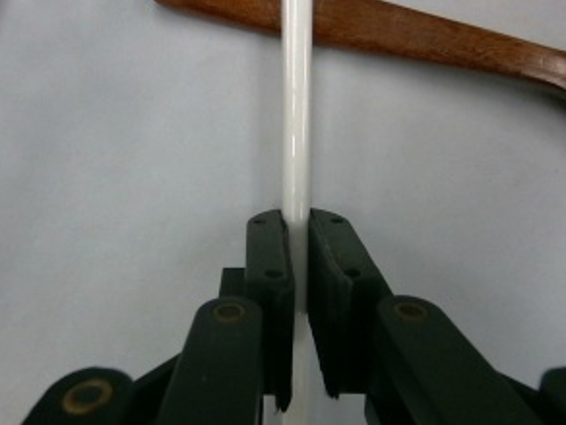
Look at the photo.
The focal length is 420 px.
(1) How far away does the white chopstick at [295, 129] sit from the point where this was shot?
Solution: It's 4.2 inches away.
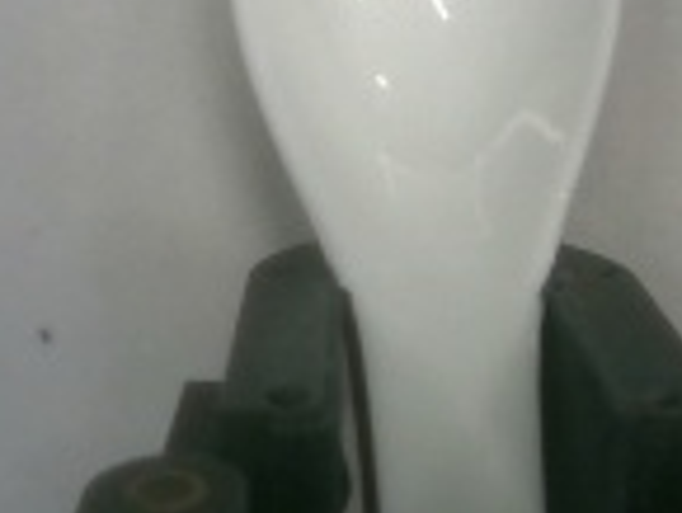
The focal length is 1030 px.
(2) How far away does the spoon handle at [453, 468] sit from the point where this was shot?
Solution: It's 3.1 inches away.
